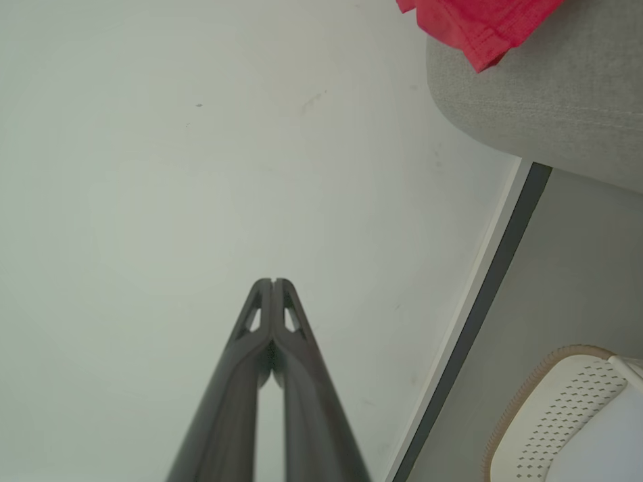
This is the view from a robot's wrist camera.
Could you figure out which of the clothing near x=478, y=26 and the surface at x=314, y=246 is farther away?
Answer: The surface at x=314, y=246
